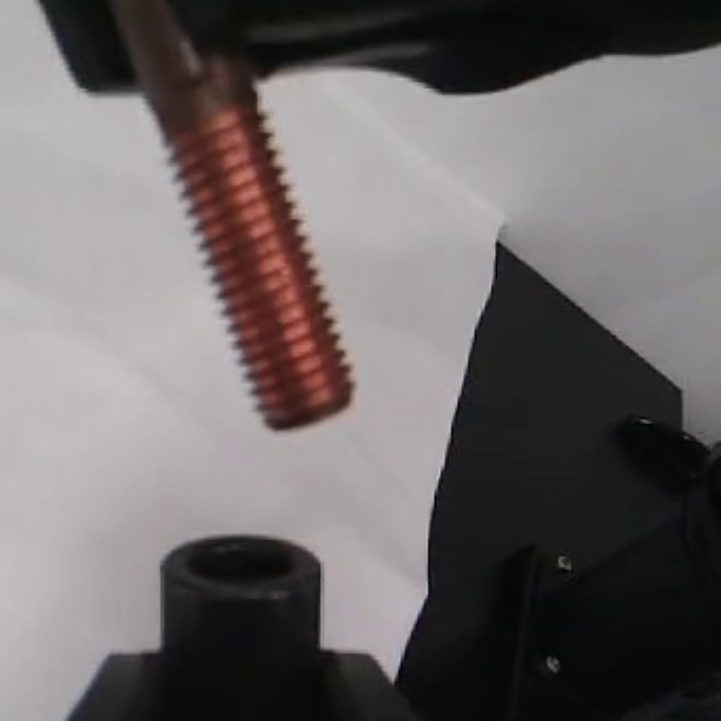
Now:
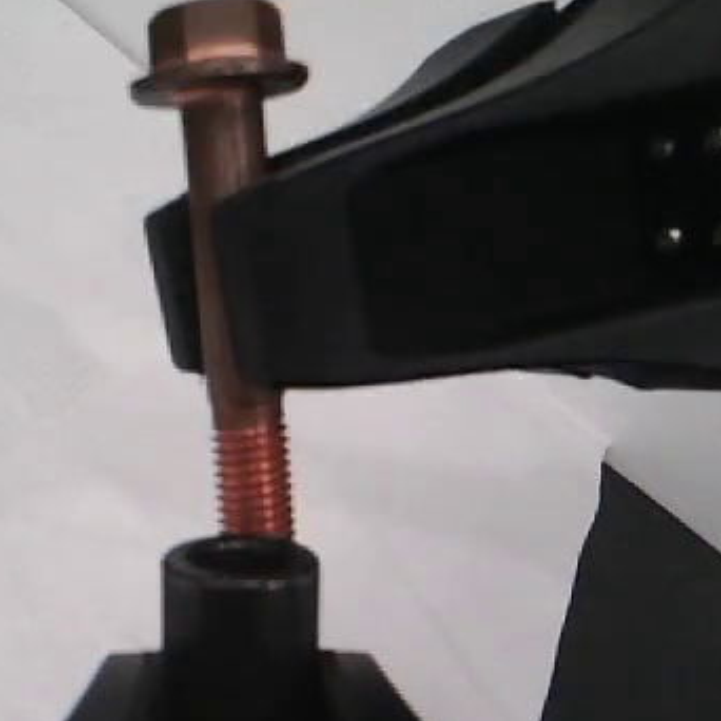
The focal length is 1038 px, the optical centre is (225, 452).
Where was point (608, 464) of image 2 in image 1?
[502, 245]
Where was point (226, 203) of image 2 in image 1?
moved
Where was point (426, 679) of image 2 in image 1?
[326, 459]
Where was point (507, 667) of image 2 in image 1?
[405, 445]
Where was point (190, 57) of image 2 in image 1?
moved
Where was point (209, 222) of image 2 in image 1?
moved
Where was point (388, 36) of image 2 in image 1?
out of view
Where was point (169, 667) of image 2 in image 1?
on the gripper
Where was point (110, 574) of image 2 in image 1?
out of view
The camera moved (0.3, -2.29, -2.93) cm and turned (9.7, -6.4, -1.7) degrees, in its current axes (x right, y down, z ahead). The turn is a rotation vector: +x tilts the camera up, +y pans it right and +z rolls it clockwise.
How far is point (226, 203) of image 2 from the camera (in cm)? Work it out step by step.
In image 1: it moved, so can't triangulate
Depth by eye: about 11.3 cm
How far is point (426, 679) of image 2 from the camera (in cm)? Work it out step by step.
In image 1: (326, 459)
Lens distortion: small
Corrected for the turn = (326, 459) rotated by (-9.7, 6.4, 1.7) degrees = (445, 643)
Parallax in y = 643 - 679 = -36 px
Pixels from centre = 643 - 452 = 191 px
Depth = (focal length * move down - pixels from centre * move ahead) / parallax = (1038 * (-2.29) - 191 * (-2.93)) / (-36) = (-2377.02 - (-559.63)) / (-36) = -1817.39 / (-36) = 50.5 cm
